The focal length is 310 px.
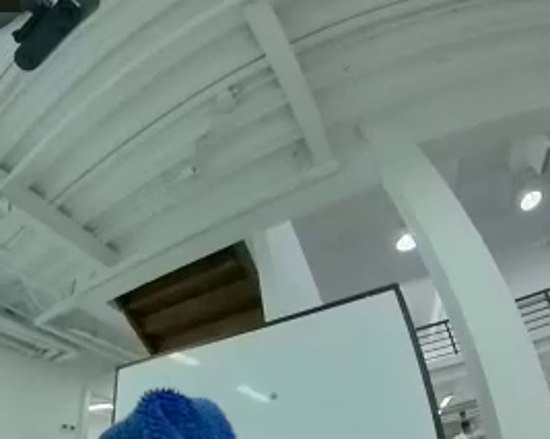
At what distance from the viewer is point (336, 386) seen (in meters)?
0.734

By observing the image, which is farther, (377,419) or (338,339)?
(338,339)

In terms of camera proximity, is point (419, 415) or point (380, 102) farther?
point (380, 102)

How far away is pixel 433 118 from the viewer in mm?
1666

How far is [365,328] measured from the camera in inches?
31.88

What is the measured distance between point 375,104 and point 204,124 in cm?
96.3

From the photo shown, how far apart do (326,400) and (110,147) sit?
170.7cm

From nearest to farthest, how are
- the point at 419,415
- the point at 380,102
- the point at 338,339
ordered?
the point at 419,415, the point at 338,339, the point at 380,102

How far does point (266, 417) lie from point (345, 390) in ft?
0.733

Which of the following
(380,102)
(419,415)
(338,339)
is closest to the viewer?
(419,415)

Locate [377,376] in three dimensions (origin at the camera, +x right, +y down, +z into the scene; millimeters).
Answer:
(276, 368, 723)

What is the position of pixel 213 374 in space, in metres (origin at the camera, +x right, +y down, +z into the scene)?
(-0.176, 0.465, 0.857)

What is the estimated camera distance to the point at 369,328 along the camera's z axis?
806 mm

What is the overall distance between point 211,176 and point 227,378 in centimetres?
137.8

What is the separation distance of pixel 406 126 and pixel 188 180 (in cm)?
124.4

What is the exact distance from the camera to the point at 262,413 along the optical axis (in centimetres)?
73.8

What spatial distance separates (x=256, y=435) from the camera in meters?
0.700

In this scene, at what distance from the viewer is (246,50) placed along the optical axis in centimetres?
157.7

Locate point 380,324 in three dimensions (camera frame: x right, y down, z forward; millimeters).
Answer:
(287, 260, 806)

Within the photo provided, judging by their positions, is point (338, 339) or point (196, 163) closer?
point (338, 339)

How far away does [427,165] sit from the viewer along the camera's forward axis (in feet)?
4.824

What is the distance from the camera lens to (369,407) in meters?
0.680

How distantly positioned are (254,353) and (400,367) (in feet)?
1.329
